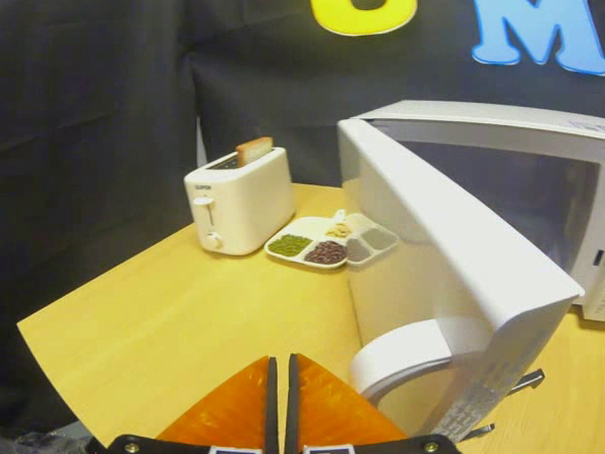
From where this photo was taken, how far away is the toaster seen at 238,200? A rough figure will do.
approximately 52 cm

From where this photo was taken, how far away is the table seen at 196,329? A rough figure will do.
approximately 39 cm

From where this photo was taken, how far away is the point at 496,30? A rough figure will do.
approximately 50 cm

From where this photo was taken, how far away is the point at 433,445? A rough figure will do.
approximately 6 cm

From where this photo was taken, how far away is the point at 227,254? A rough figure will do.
approximately 57 cm

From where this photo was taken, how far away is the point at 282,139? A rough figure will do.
approximately 91 cm

